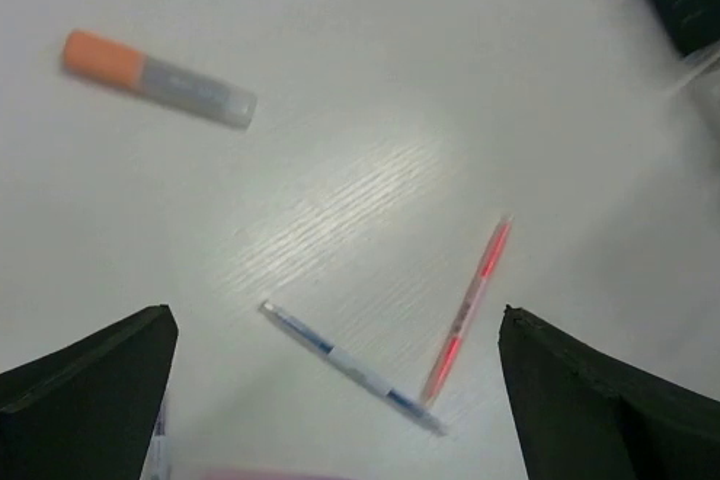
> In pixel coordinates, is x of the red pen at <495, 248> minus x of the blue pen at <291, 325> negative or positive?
positive
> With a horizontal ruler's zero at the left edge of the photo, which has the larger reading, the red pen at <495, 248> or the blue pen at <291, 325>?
the red pen
